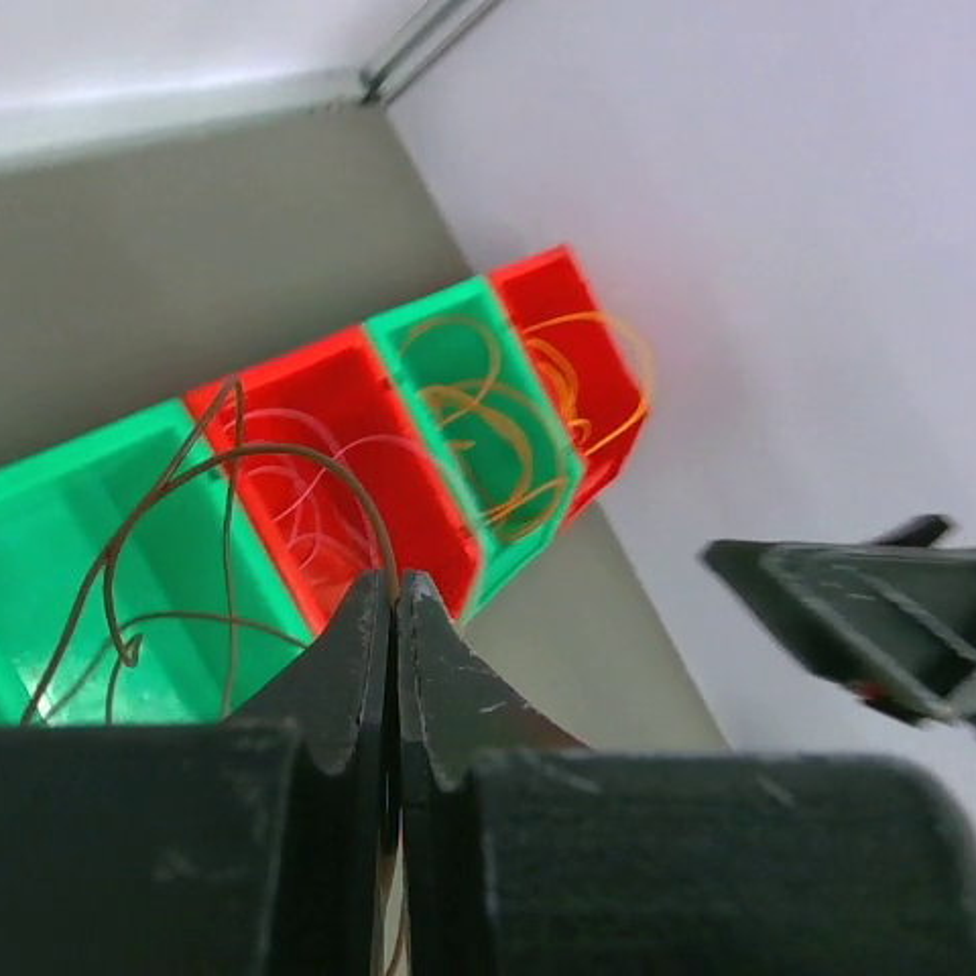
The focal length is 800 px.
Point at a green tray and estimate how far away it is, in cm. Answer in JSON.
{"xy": [448, 354], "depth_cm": 52.7}
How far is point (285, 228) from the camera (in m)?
0.511
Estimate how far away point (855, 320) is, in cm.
54.4
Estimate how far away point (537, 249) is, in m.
0.652
